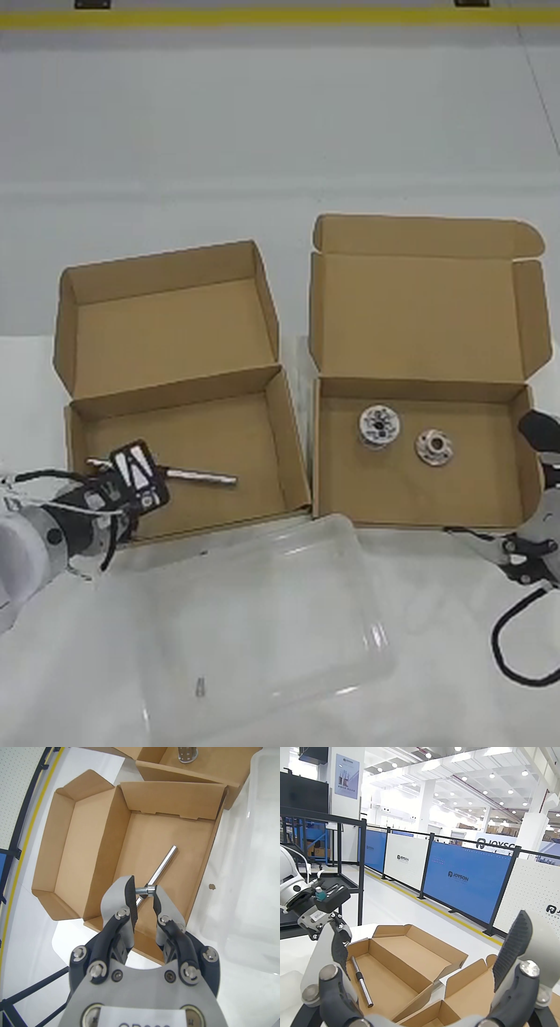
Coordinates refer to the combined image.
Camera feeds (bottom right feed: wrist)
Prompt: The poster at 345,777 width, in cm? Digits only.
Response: 34.5

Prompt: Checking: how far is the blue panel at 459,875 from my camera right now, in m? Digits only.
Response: 2.345

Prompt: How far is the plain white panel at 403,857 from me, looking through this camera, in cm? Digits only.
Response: 310.9

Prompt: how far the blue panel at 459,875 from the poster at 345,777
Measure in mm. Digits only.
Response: 2253

